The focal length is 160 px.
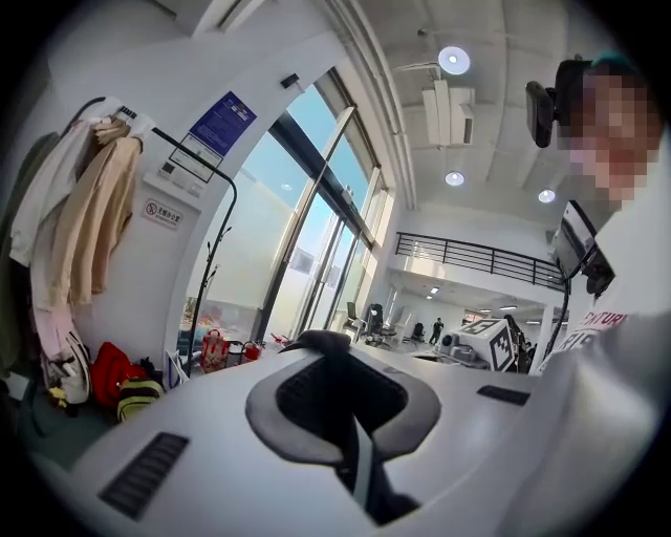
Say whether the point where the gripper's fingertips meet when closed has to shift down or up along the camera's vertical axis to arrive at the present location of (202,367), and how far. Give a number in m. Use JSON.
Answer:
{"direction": "down", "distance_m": 0.823}

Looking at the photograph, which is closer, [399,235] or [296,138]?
[296,138]

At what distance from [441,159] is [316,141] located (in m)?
4.30

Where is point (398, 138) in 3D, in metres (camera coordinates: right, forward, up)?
(1.481, 2.948, 3.042)

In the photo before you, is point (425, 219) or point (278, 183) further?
point (425, 219)

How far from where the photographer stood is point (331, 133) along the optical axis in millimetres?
2122

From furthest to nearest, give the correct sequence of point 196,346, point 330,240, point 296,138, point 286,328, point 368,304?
point 368,304, point 330,240, point 286,328, point 296,138, point 196,346

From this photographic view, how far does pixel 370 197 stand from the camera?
141.86 inches

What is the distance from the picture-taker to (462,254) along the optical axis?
407.7 centimetres

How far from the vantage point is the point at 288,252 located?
6.174 ft

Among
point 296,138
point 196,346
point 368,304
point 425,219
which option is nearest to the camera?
point 196,346

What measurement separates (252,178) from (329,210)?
1.38 metres

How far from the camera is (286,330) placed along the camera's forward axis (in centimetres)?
225.5

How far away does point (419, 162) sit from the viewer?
4197 mm

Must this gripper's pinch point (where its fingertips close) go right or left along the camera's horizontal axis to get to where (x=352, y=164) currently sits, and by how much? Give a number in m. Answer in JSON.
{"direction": "right", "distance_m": 0.353}

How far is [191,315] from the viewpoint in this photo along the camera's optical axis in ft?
3.84

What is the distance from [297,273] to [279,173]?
4.271 feet

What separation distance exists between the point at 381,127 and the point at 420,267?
392.4cm

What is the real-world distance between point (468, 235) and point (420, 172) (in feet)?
8.58

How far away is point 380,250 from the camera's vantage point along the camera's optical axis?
160.94 inches

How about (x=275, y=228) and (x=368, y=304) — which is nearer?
(x=275, y=228)

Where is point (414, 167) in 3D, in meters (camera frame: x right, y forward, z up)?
(2.647, 4.455, 3.407)

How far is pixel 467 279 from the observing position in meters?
3.88

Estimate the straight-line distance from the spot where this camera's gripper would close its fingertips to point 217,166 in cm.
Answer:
129.6

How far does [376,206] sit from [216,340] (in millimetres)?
4427

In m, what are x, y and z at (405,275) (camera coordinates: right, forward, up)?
(2.347, 5.083, -0.217)

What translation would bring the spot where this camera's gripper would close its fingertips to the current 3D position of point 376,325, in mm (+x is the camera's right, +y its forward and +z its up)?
(1112, 3971, -1486)
